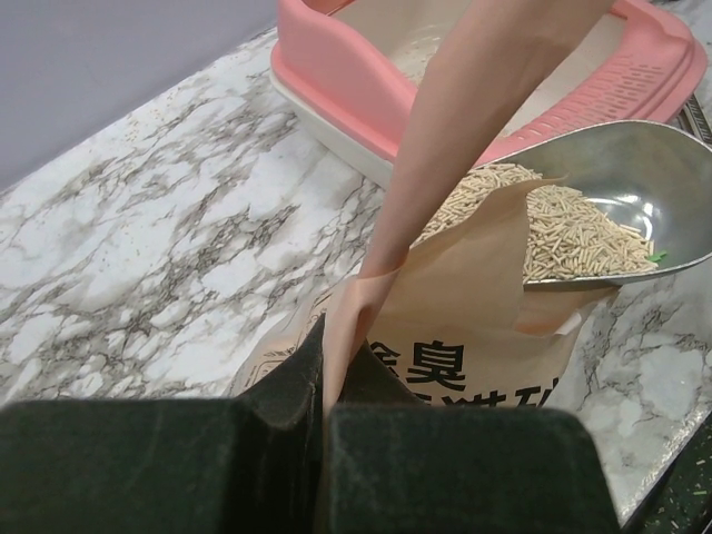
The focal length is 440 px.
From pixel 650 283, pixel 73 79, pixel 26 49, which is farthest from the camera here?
pixel 73 79

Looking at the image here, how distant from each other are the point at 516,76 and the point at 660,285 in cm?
35.9

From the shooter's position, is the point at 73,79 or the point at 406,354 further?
the point at 73,79

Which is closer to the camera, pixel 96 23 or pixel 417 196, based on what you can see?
pixel 417 196

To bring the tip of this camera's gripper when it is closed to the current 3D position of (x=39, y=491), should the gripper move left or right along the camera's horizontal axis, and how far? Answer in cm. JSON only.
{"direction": "left", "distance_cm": 1.6}

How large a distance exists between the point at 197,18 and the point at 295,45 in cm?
30.2

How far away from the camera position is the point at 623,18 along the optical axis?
15.17 inches

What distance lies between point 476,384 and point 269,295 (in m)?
0.270

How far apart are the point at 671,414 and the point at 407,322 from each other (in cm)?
26.5

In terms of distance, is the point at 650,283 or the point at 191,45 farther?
the point at 191,45

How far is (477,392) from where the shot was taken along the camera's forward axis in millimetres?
175

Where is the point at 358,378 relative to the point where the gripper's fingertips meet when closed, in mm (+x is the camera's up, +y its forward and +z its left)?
(-3, -59, -6)

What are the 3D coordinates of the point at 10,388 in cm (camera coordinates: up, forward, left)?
(-10.9, 40.2, 32.5)

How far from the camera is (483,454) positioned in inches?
1.24

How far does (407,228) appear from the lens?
8.5 centimetres

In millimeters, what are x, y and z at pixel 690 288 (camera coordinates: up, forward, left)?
(-13, 346, -266)

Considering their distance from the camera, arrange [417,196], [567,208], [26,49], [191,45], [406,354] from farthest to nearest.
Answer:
[191,45] > [26,49] > [567,208] > [406,354] > [417,196]

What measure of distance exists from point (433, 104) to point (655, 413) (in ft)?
1.083

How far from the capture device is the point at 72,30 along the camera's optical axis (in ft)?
1.719

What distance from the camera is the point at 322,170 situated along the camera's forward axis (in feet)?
1.584

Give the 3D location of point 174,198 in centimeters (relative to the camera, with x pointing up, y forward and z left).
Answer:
(8.5, 49.9, 21.3)

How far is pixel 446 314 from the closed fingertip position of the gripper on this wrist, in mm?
37

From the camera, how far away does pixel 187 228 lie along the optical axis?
1.542 ft

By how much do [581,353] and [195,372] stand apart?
0.319 m

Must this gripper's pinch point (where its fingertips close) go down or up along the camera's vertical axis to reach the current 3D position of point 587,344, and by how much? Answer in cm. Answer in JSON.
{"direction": "down", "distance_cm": 3.7}

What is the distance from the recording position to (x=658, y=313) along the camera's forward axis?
340 millimetres

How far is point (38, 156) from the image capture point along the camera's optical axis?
57.5 cm
